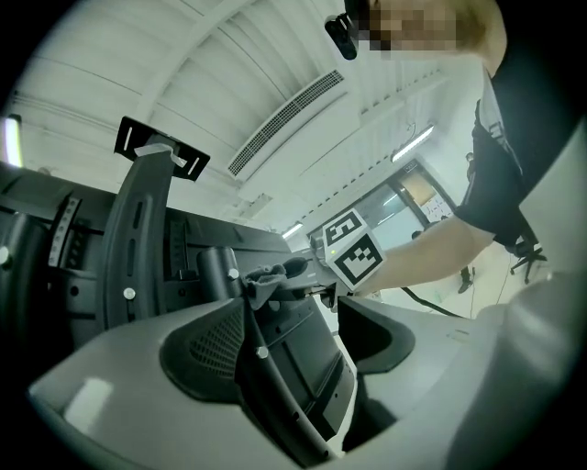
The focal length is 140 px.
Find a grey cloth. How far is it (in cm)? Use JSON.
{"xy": [261, 281], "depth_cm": 17.9}
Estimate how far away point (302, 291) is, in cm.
18.4
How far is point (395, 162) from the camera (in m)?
2.738
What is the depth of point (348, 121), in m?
1.214
